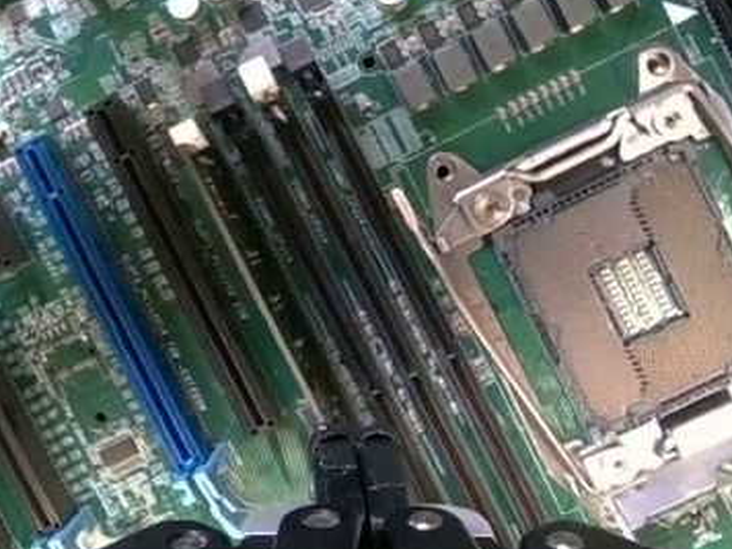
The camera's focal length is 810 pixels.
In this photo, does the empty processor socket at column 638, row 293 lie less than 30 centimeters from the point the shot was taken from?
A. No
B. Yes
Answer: B. Yes
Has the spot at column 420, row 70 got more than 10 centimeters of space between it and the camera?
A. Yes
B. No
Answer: A. Yes
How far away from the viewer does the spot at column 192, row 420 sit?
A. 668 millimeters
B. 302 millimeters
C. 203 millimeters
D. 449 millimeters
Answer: C. 203 millimeters
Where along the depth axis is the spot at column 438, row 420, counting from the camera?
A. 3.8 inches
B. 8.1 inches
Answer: B. 8.1 inches
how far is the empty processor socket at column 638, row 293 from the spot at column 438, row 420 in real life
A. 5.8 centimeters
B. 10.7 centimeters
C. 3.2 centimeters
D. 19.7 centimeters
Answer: A. 5.8 centimeters
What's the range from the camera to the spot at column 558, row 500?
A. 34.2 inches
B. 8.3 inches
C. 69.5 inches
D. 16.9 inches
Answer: B. 8.3 inches
